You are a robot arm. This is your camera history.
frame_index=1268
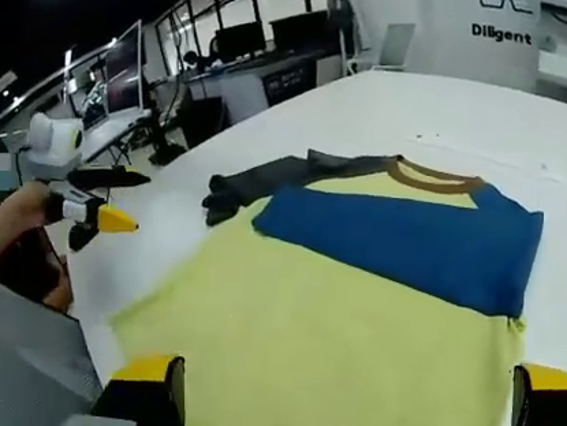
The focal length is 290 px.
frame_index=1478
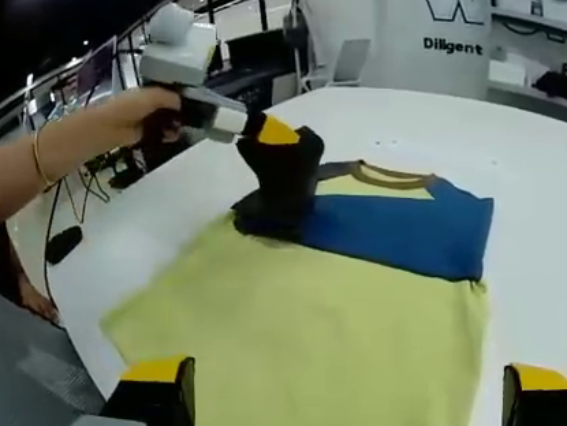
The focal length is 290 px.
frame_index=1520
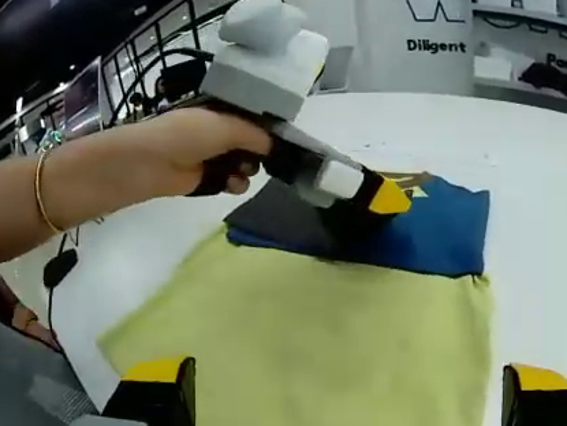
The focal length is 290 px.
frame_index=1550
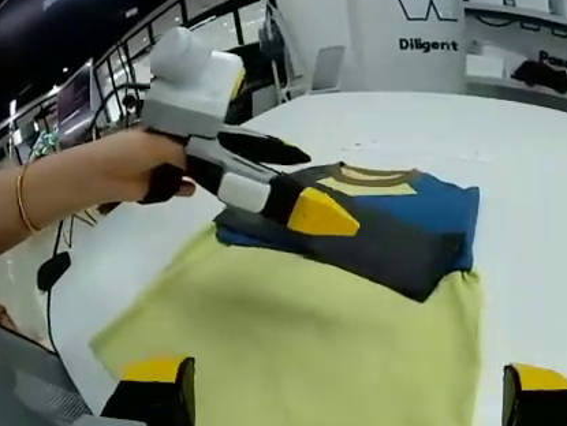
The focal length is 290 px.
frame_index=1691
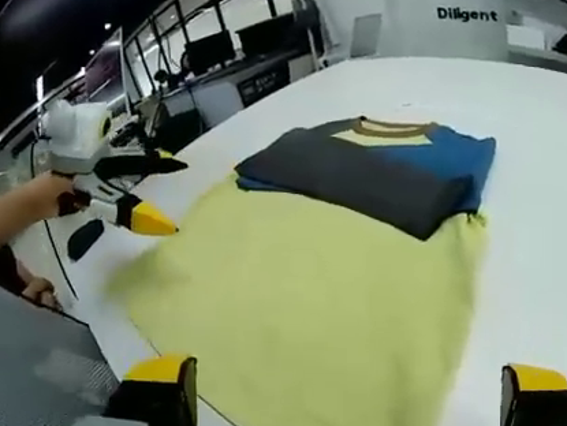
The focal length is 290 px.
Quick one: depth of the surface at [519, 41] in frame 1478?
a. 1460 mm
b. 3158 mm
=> a
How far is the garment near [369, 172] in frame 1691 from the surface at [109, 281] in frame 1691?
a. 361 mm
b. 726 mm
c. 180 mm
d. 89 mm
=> a
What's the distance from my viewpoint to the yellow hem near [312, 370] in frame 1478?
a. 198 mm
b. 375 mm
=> a
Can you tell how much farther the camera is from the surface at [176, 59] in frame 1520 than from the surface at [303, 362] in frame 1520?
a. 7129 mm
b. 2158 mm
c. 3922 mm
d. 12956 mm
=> c
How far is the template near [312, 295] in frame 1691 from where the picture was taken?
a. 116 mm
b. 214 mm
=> b
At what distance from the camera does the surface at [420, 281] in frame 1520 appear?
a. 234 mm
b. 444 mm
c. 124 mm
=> a
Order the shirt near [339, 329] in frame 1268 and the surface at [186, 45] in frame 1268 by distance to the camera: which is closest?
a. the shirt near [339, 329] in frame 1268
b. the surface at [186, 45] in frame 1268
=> a
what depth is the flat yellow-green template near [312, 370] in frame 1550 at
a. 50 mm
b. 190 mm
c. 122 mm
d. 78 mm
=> b
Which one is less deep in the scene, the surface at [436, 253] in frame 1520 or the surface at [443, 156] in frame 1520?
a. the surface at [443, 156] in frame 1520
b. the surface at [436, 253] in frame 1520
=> b
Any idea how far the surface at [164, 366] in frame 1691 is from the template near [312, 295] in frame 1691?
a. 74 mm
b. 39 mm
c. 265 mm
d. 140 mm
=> d
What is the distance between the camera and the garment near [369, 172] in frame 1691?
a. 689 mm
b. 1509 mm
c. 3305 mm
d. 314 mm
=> d
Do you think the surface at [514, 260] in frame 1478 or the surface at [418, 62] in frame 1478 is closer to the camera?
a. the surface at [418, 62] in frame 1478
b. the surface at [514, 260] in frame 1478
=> b
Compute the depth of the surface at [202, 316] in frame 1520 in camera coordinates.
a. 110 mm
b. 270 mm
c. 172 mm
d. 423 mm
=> b
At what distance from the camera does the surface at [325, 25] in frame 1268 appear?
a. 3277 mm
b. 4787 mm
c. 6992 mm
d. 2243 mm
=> d
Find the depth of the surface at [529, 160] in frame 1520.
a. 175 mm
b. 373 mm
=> b
